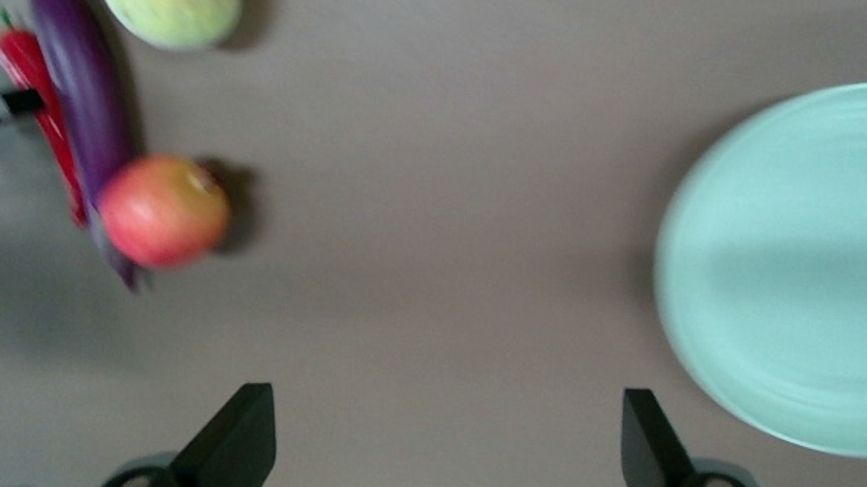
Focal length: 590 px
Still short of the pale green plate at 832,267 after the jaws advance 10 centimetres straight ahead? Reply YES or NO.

YES

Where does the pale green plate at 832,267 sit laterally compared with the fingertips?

It's 0.218 metres to the right.

